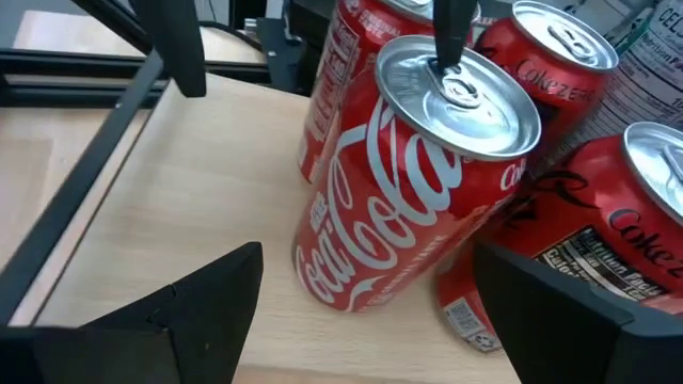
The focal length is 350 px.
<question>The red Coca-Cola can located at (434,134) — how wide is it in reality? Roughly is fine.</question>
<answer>Roughly 56 millimeters</answer>
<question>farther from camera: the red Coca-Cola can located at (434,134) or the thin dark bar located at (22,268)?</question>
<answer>The thin dark bar</answer>
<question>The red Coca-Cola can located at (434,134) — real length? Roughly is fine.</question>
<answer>Roughly 122 millimeters</answer>
